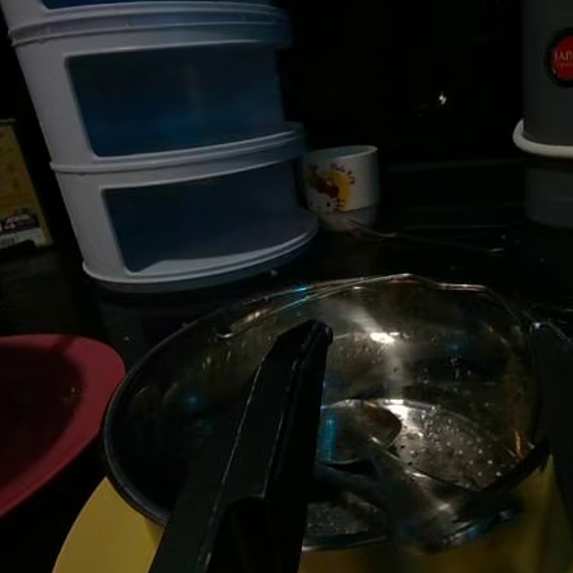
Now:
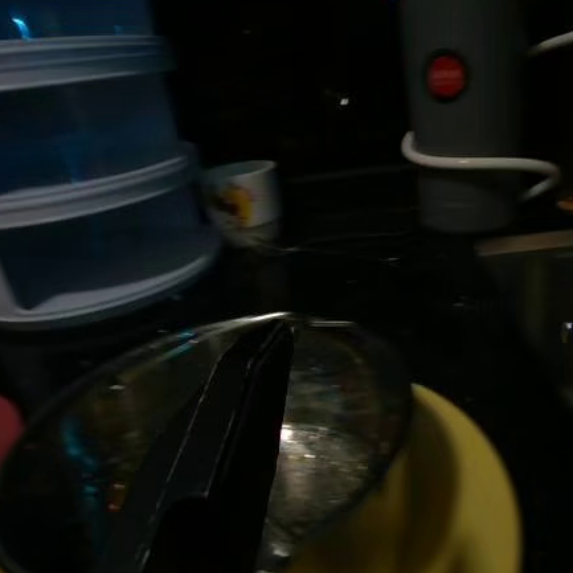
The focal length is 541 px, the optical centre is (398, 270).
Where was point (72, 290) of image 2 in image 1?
[173, 257]
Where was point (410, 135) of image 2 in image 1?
[523, 123]
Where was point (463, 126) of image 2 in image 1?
out of view
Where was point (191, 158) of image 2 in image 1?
[297, 134]
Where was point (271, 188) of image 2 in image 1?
[372, 173]
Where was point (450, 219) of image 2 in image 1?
[560, 213]
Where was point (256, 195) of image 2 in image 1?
[356, 177]
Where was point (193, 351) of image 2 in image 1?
[303, 307]
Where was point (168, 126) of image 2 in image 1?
[276, 105]
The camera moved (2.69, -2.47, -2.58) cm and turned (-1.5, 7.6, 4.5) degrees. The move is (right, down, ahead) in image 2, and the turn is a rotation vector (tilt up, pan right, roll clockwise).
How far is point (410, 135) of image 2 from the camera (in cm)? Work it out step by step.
Same point in image 1: (523, 123)
Lens distortion: small
Without the rotation = (523, 123) rotated by (1.5, -7.6, -4.5) degrees = (438, 104)
Parallax in y = 104 − 135 = -31 px
Pixels from centre = 104 − 270 = -166 px
Depth = (focal length × move down − pixels from centre × move ahead) ÷ parallax = (541 × (-2.47) − (-166) × (-2.58)) ÷ (-31) = (-1336.27 − 428.28) ÷ (-31) = -1764.55 ÷ (-31) = 56.9 cm
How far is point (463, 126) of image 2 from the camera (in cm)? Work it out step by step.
Same point in image 1: out of view, so can't triangulate
Depth by eye ≈ 51.6 cm
